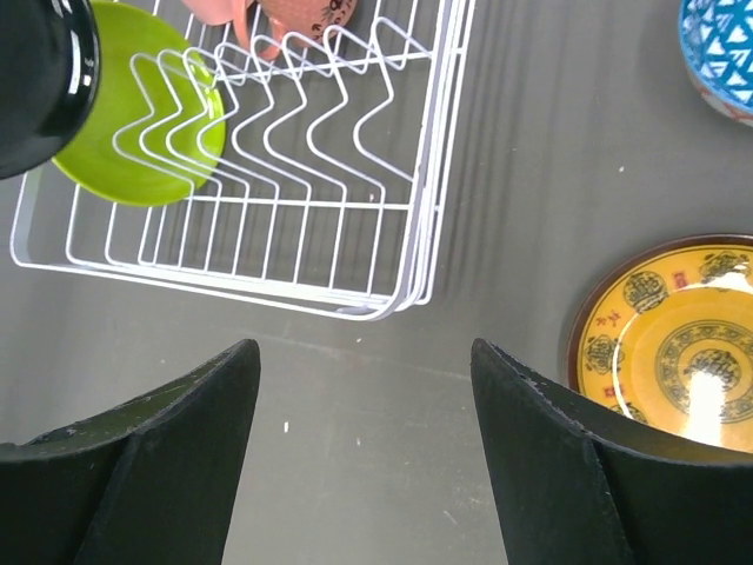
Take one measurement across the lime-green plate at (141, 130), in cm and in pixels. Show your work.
Physical span ≈ 14.8 cm
Opposite edges: (126, 204), (169, 25)
Apparent span = √((169 − 126)² + (204 − 25)²) = 184 px
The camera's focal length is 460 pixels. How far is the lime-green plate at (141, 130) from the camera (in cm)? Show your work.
Distance = focal length × physical span ÷ apparent span = 460 × 14.8 ÷ 184 = 37.0 cm
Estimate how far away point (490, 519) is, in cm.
28.6
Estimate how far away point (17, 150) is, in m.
0.258
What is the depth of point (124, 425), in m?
0.080
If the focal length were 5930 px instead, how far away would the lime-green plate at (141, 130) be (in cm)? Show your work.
Distance = focal length × physical span ÷ apparent span = 5930 × 14.8 ÷ 184 = 477.0 cm
